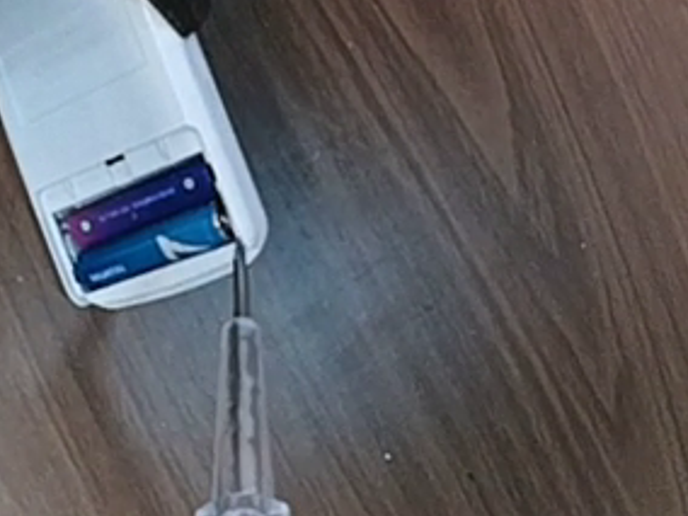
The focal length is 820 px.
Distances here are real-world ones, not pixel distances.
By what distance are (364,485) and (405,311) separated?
5.4 cm

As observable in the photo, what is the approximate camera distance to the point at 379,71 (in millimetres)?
247

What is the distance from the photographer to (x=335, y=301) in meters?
0.241

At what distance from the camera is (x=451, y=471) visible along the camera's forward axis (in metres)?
0.251

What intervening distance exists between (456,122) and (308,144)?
0.048 m

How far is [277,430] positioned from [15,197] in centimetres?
10.0

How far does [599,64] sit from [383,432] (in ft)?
0.467

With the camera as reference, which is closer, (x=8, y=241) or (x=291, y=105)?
(x=8, y=241)

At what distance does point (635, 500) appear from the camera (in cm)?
27.1

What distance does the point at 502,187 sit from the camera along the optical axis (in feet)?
0.845

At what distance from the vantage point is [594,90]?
269 mm

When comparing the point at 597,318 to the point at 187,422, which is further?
the point at 597,318

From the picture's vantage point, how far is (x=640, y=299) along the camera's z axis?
10.71 inches

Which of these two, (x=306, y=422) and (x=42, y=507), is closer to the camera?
(x=42, y=507)

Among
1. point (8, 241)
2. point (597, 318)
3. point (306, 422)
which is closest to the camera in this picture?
point (8, 241)

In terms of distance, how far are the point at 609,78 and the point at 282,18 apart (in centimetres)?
11.6

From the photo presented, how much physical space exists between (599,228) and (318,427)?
0.113 m

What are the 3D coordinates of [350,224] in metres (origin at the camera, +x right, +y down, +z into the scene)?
(0.002, -0.010, 0.243)

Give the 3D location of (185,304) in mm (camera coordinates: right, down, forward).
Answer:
(-44, 13, 229)

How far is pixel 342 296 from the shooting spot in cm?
24.2

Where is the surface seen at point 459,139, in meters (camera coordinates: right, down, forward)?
(0.036, -0.037, 0.254)

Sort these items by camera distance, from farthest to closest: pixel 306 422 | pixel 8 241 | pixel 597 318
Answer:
pixel 597 318 → pixel 306 422 → pixel 8 241

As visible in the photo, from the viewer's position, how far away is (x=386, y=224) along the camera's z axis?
0.807 ft
